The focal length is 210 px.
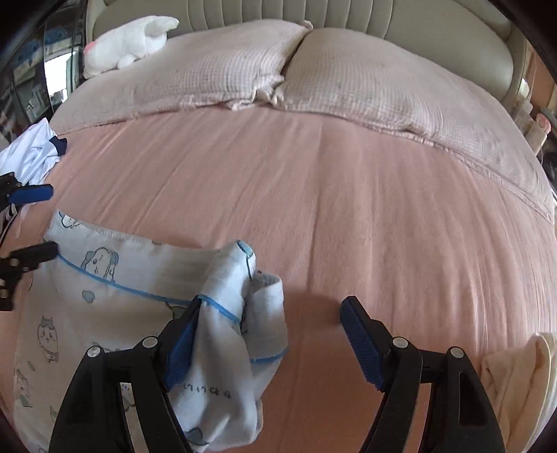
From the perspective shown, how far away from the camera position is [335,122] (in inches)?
9.87

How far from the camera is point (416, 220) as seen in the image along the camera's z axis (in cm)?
17.0

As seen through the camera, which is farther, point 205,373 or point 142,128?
point 142,128

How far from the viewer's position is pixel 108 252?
14.7cm

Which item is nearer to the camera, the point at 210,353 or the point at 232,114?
the point at 210,353

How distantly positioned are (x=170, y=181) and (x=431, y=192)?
28.3 centimetres

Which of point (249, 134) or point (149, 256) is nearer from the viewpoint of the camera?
point (149, 256)

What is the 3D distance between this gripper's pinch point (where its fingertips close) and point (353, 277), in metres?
0.055

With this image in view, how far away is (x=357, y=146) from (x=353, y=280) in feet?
0.551

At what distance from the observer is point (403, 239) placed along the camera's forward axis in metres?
0.159

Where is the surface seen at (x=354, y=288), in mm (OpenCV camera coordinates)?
(52, 32, 139)

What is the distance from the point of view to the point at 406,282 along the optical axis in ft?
0.457

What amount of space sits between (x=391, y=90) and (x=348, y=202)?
0.707 ft

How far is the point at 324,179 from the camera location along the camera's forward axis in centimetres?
19.6

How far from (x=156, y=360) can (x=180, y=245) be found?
108 millimetres

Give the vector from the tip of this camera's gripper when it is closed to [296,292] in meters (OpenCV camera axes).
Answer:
(0.010, -0.003, 0.010)

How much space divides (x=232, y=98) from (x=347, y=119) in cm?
16.3

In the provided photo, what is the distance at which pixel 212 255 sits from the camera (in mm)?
144

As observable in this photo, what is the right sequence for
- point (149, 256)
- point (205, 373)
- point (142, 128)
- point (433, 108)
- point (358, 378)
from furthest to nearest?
point (142, 128), point (433, 108), point (149, 256), point (358, 378), point (205, 373)

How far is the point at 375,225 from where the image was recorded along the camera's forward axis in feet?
0.546

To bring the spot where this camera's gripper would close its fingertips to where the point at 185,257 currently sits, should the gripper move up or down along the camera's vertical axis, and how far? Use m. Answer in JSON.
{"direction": "up", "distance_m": 0.025}

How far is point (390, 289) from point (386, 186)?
109 millimetres

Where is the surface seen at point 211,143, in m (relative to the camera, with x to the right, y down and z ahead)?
(-0.082, -0.120, 0.235)

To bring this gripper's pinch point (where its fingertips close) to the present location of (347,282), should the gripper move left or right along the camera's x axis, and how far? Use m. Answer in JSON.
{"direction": "right", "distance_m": 0.046}

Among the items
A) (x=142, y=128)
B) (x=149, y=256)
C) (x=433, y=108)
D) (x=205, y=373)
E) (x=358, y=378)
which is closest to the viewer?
(x=205, y=373)

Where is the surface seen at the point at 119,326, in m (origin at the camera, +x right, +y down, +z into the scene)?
(-0.113, 0.061, 0.114)

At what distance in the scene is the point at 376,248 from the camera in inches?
6.12
